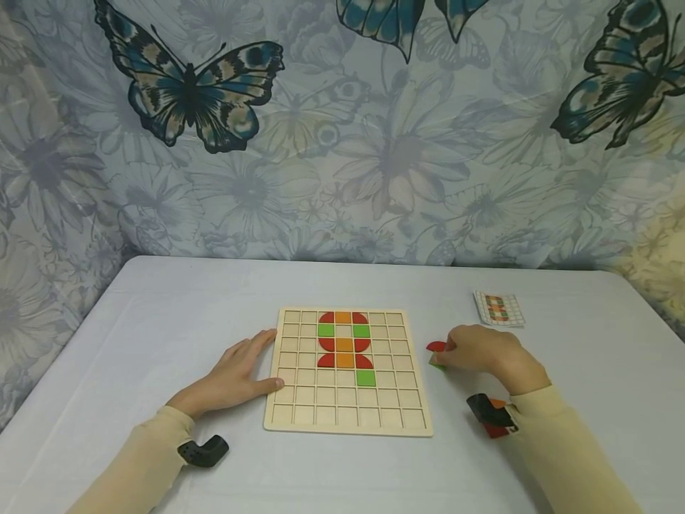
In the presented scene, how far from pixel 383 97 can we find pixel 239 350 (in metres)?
0.46

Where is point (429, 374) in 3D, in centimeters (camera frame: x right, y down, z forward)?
(12.8, 19.4, 51.5)

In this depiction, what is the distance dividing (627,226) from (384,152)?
494 mm

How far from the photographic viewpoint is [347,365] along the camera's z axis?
0.51m

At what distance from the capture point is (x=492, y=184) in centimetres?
55.9

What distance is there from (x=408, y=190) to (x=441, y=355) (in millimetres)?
300

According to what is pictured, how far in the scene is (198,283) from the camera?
2.078ft

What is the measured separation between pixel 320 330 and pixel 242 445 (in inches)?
8.38

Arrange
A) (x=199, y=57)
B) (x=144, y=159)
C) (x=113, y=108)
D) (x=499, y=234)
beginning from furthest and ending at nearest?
(x=499, y=234), (x=144, y=159), (x=113, y=108), (x=199, y=57)

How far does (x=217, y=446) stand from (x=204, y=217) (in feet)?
1.36

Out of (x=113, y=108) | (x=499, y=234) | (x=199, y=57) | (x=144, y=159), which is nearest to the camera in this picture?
(x=199, y=57)

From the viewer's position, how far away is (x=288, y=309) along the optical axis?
1.928 ft

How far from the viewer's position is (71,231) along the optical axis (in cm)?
53.5

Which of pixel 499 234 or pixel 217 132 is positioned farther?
pixel 499 234

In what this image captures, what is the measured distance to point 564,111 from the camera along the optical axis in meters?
0.49

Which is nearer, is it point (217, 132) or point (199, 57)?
point (199, 57)

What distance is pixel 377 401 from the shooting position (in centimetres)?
47.5

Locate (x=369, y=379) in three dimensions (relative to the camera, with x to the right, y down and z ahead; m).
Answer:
(0.038, 0.201, 0.500)

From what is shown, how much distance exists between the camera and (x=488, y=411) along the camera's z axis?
42.6cm

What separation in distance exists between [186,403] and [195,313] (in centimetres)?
21.6

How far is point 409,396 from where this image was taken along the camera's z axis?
0.48m

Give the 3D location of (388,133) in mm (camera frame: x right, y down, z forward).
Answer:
(67, -202, 503)

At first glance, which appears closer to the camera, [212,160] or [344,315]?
[212,160]
